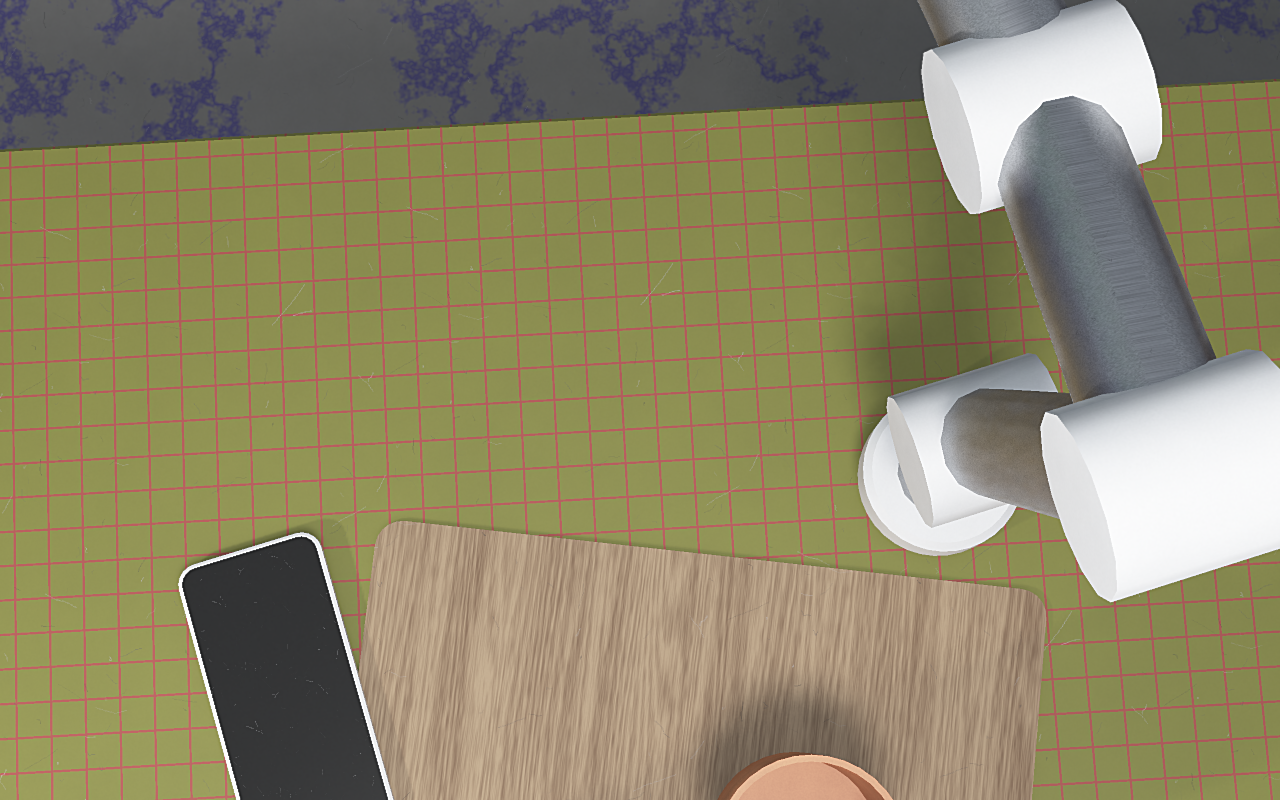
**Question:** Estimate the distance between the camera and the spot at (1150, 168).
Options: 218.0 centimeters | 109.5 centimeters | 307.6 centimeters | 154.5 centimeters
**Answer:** 109.5 centimeters

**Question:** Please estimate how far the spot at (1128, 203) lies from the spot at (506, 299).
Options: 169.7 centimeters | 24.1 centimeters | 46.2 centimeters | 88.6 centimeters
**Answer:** 46.2 centimeters

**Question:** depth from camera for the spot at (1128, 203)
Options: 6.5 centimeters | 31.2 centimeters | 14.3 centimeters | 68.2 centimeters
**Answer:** 68.2 centimeters

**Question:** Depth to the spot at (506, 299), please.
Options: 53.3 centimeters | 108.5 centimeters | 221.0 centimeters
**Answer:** 108.5 centimeters

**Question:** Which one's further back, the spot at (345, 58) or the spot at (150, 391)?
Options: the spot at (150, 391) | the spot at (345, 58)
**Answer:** the spot at (345, 58)

